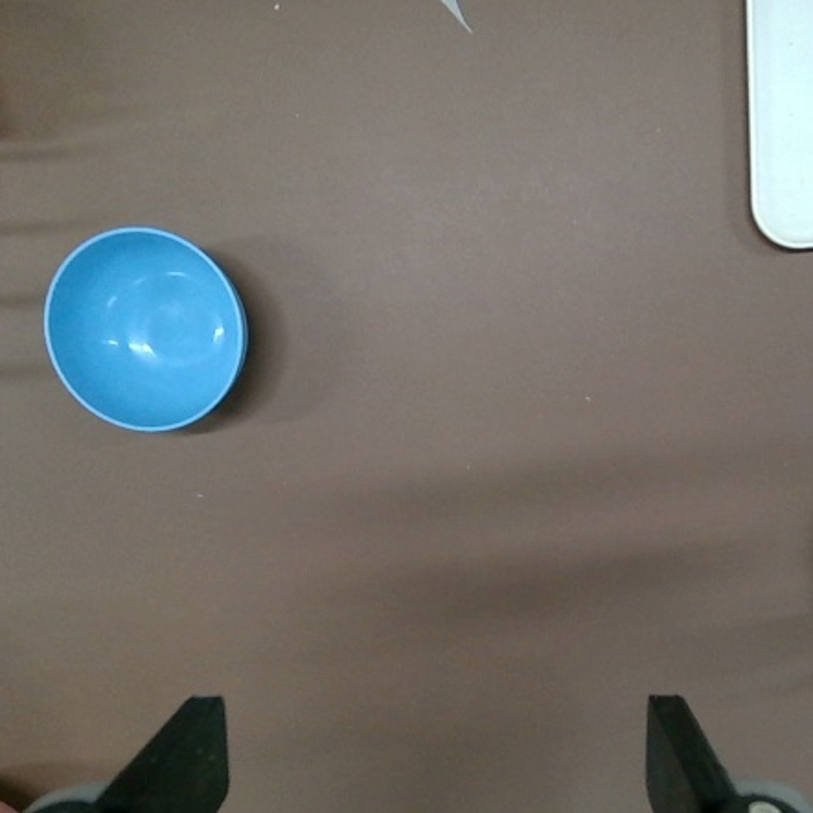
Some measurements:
Aiming the tool tip at the blue bowl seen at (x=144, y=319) without moving forward requires 0.235 m to the left and 0.120 m up.
